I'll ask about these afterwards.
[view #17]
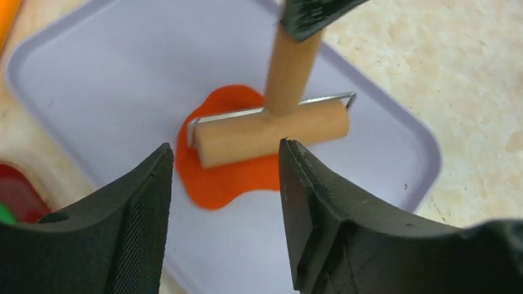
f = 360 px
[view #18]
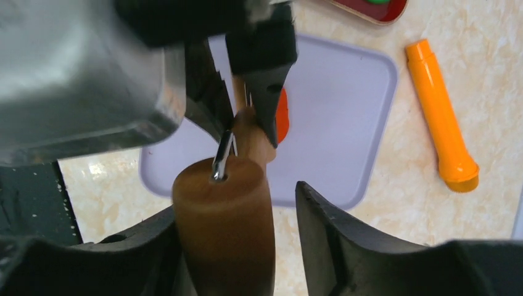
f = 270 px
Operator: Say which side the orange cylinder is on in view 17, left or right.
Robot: Left
